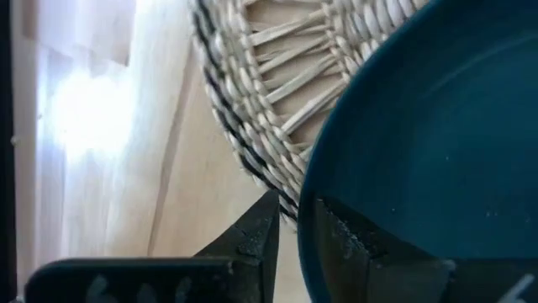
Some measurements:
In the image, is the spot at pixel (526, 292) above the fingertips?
No.
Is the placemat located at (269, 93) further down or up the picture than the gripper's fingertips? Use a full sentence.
In the picture, the placemat located at (269, 93) appears further up.
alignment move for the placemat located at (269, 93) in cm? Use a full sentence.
Aligning the claw with the placemat located at (269, 93) in the gripper's frame takes 1.1 centimeters to the left and 3.8 centimeters up.
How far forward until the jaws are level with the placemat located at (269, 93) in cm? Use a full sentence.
The approach-axis offset between the TCP and the placemat located at (269, 93) is 4.1 centimeters.
